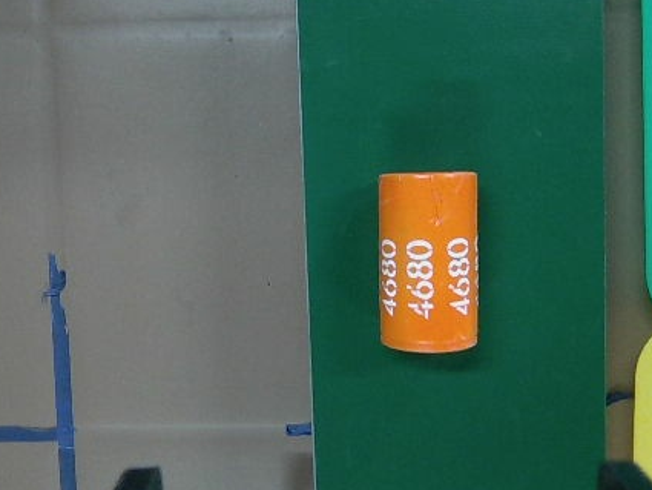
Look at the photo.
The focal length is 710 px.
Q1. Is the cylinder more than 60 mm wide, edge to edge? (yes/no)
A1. no

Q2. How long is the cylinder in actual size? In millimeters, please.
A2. 84

